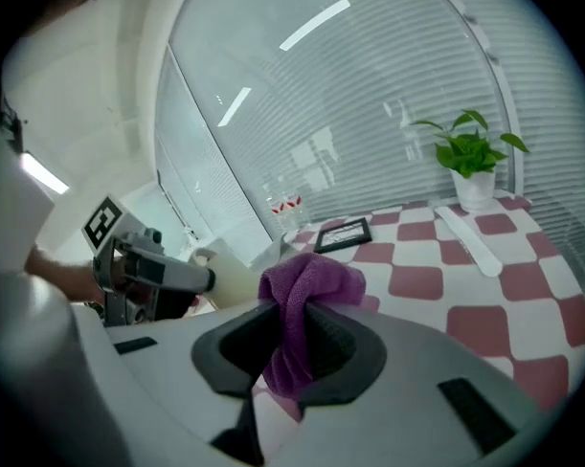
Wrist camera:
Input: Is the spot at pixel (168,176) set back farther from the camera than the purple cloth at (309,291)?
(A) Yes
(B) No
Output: A
